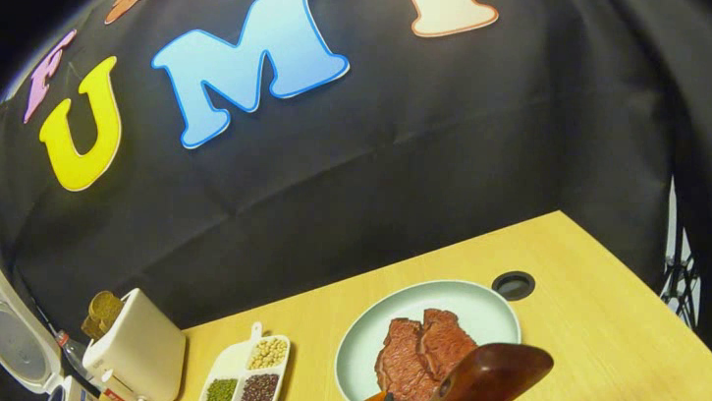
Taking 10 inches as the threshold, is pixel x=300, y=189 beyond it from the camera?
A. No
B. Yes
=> B
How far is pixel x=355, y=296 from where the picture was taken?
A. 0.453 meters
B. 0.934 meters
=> A
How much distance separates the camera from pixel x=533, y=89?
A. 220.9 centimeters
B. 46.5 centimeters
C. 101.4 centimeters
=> B
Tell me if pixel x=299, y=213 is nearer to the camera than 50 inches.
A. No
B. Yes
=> B
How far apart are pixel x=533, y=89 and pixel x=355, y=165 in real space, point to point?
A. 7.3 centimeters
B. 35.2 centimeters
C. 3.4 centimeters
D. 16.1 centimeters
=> B
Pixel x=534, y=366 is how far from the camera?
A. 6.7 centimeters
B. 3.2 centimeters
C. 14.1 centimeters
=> A
